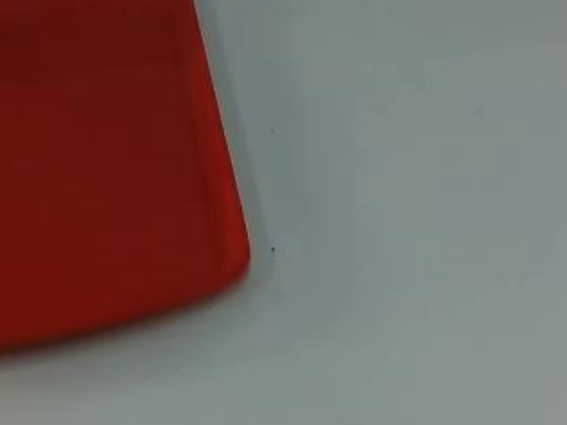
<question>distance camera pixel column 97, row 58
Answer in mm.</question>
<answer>638</answer>
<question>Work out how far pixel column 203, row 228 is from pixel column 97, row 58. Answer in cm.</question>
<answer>15.4</answer>
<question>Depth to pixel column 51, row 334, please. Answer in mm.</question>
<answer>465</answer>
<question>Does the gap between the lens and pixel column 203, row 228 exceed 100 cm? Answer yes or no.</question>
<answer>no</answer>
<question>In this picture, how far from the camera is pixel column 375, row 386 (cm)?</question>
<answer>47.1</answer>
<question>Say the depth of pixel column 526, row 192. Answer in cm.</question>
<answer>55.4</answer>
